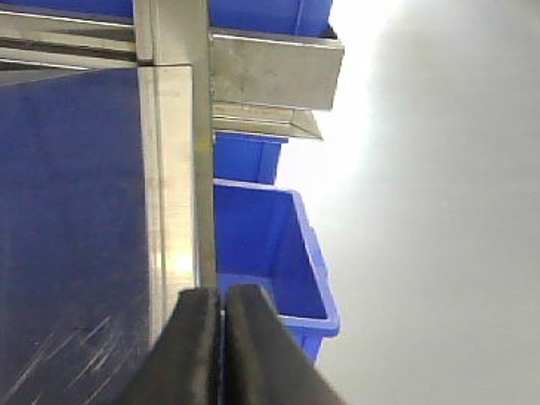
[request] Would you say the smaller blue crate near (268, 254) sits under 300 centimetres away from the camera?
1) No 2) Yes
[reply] 2
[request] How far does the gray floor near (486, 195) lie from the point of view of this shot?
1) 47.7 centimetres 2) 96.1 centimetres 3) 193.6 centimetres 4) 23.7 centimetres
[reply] 3
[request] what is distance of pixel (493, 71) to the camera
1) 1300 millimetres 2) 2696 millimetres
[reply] 2
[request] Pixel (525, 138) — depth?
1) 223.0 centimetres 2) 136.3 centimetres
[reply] 1
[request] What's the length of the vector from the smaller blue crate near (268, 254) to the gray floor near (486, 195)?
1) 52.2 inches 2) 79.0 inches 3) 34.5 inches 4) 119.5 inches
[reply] 3
